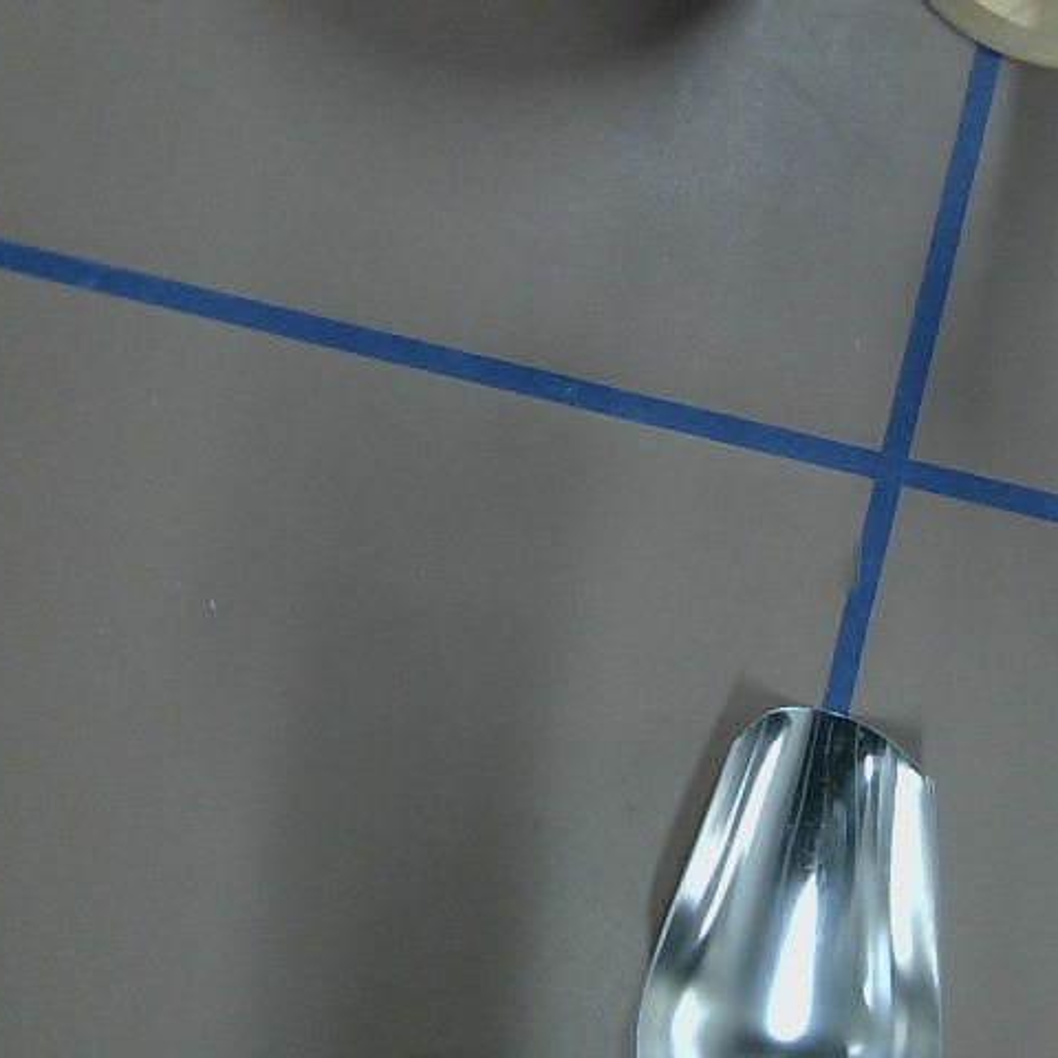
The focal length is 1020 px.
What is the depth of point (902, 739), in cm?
36.0
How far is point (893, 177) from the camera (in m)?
0.368
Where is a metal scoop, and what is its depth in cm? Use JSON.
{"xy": [799, 942], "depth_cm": 33.1}
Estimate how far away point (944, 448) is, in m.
0.365
